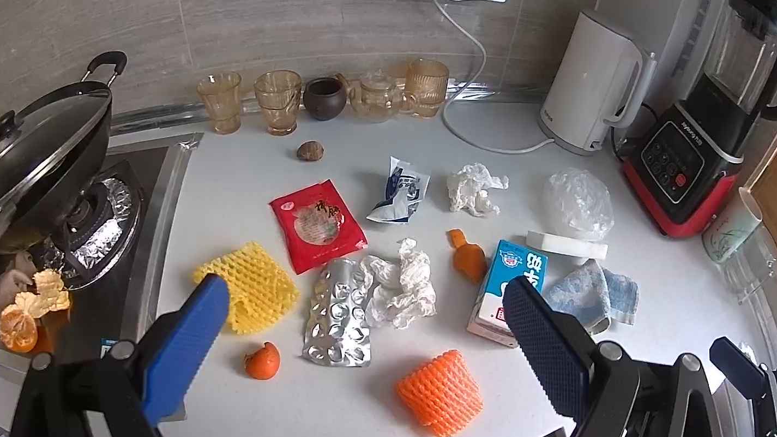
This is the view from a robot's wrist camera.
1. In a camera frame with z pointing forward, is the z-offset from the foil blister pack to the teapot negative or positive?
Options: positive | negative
positive
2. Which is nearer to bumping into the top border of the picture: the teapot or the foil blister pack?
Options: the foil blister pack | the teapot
the teapot
